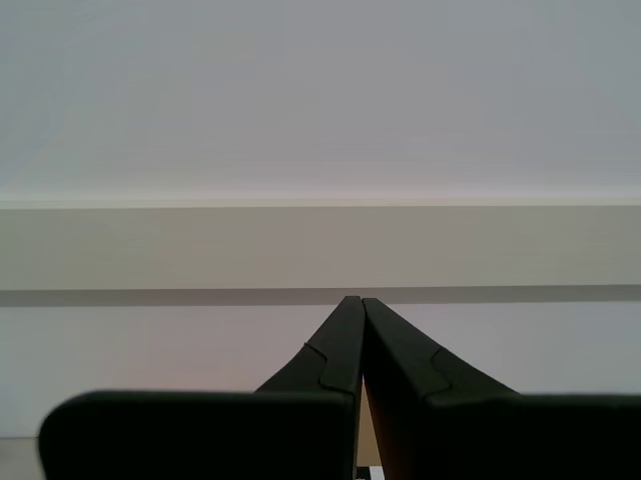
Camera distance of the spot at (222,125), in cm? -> Approx. 35.9 centimetres
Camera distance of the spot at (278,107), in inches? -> Approx. 13.9 inches
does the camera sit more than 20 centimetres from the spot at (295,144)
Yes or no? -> Yes
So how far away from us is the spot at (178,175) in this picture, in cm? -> Approx. 37.3 centimetres
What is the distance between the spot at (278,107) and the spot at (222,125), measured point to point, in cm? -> Approx. 5.5 centimetres
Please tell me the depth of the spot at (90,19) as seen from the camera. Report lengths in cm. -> Approx. 33.2 centimetres
